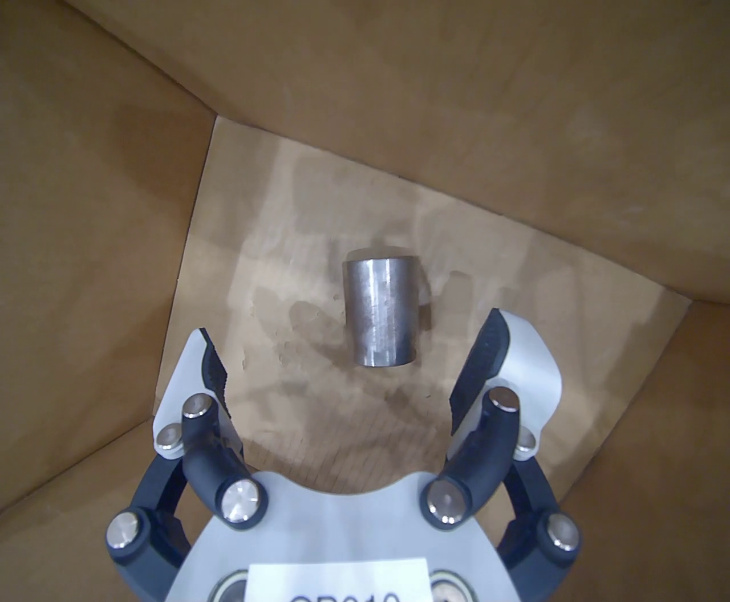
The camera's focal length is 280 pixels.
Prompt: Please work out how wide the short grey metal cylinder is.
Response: 36 mm

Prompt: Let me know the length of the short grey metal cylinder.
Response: 53 mm

